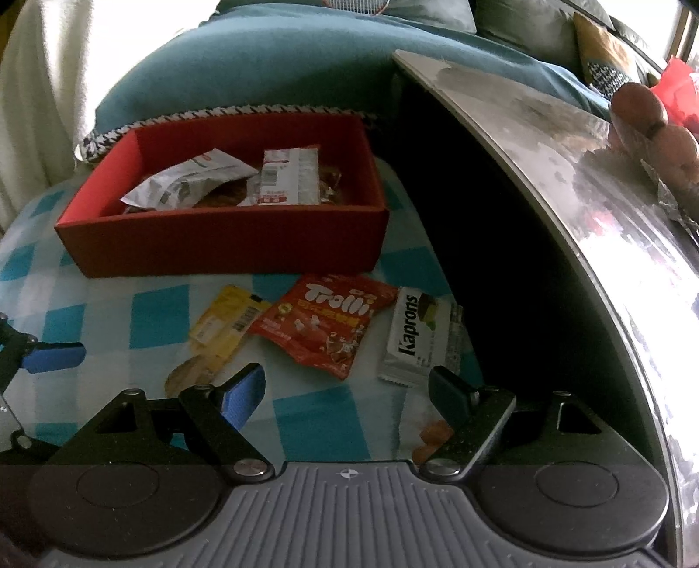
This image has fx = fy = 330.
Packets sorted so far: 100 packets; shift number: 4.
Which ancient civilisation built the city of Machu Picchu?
The Inca
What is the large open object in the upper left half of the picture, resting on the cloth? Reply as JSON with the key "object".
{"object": "red box"}
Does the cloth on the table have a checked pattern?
Yes, it does.
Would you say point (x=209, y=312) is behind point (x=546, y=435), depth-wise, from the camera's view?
yes
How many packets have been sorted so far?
100 packets
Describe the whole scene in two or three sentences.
A black gripper reaches over a table with a blue and white cloth, where several wrapped packets lie in front of an open container holding more packets. A shiny surface runs along the right side, and blue-green fabric and cushions are in the background.
